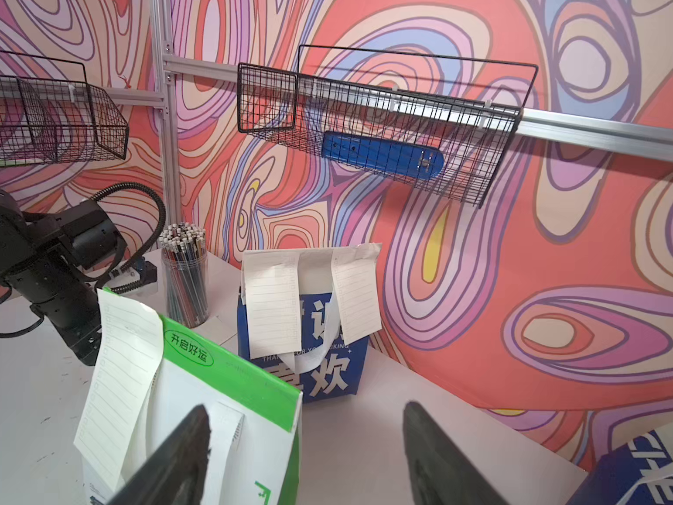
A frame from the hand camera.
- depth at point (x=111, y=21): 598 millimetres
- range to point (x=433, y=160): 384 millimetres
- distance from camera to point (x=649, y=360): 452 millimetres
